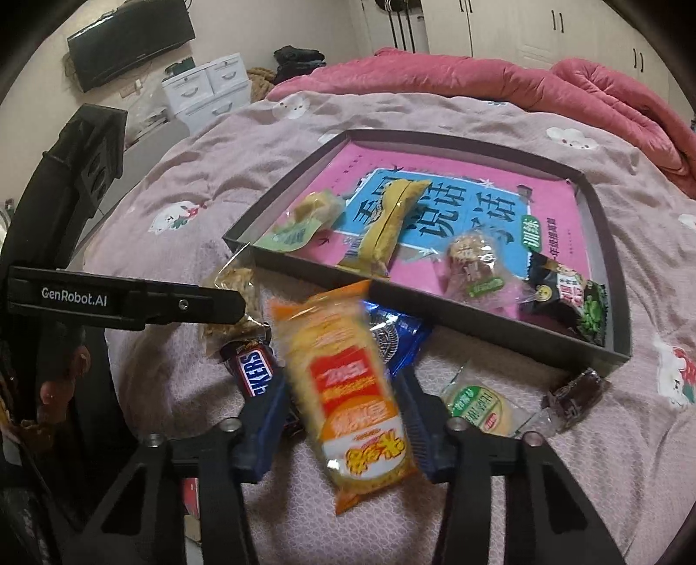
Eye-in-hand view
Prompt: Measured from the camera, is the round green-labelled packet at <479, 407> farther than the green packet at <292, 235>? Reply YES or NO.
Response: NO.

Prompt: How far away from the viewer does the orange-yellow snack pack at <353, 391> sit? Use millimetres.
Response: 105

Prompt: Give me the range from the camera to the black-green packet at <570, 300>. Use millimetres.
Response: 110

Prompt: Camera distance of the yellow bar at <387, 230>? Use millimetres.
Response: 171

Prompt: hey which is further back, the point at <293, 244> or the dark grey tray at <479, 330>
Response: point at <293, 244>

